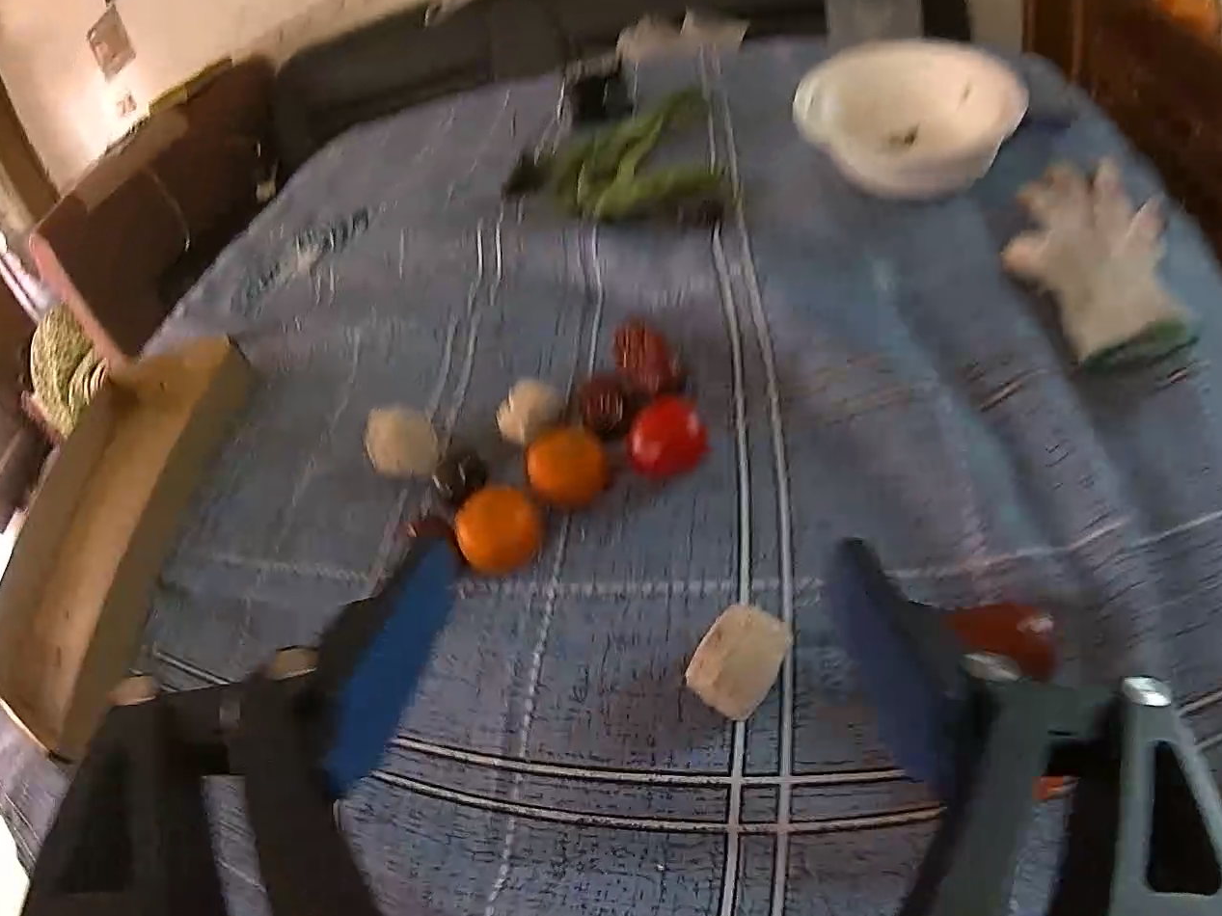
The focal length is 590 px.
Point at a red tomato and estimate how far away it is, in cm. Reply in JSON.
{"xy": [666, 436], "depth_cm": 22.6}
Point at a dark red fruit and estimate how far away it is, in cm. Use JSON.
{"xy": [1002, 636], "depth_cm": 14.1}
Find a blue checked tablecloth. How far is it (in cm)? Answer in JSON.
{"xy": [935, 452], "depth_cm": 20.4}
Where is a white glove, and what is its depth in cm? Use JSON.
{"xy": [1096, 268], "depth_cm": 22.5}
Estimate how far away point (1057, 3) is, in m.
0.764
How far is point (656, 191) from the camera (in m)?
0.369
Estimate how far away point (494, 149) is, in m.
0.529
